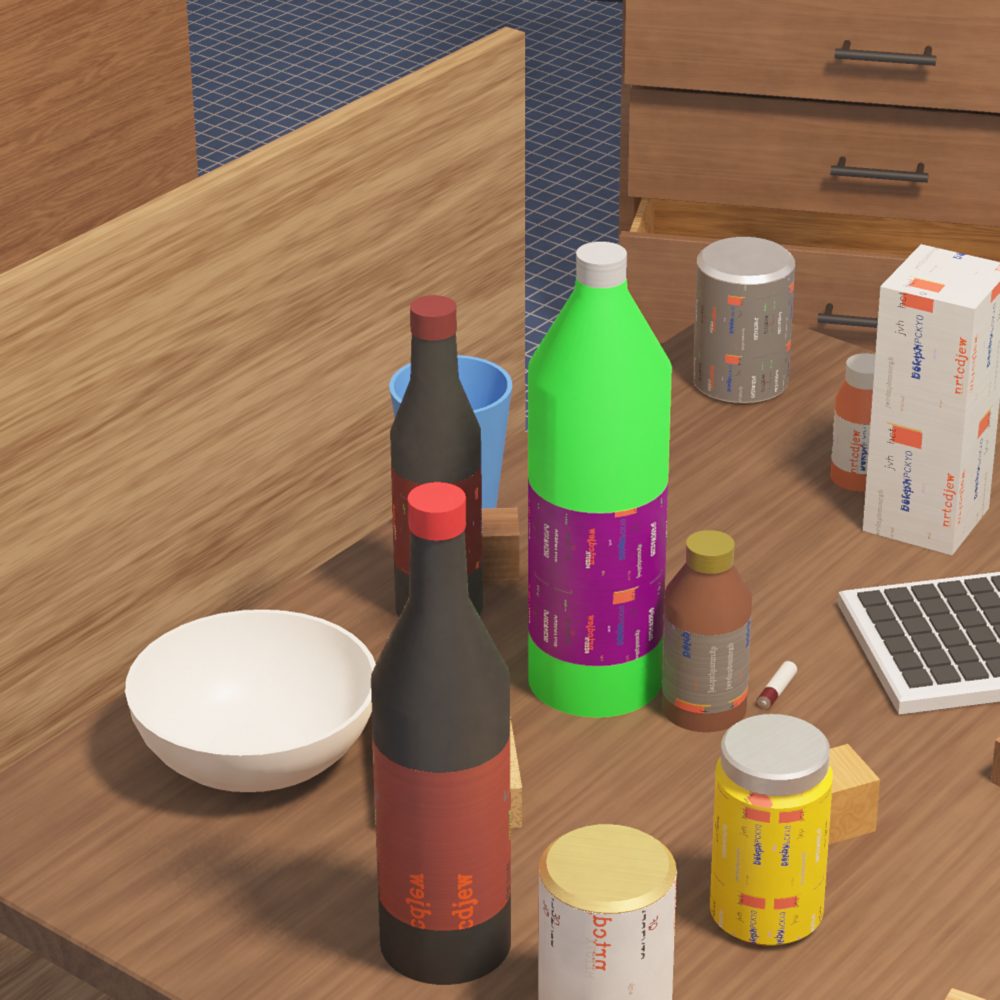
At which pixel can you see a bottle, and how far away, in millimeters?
[435,439], 1844 millimeters

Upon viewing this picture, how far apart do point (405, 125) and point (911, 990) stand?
92.7cm

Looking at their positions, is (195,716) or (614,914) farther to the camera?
(195,716)

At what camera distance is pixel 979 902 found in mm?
1674

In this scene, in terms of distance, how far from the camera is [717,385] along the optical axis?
2171 millimetres

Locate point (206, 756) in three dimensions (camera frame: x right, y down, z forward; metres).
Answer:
(-0.176, 0.154, 1.709)

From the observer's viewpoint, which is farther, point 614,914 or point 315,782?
point 315,782

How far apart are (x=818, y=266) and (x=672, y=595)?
143.3 centimetres

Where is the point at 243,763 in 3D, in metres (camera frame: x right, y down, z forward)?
(-0.154, 0.158, 1.708)

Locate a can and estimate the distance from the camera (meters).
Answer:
(743, 320), 2.135 meters

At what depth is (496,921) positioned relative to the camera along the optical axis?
5.277 feet

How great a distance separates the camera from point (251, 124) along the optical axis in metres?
4.197

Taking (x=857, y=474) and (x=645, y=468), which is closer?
(x=645, y=468)

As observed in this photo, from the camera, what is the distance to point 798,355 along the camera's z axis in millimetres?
2244

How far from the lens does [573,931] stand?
1517 mm

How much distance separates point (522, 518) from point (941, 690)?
1.168 feet

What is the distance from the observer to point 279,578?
233.0 cm

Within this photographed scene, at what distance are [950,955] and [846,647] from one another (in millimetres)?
312

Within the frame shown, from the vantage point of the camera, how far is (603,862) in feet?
5.030
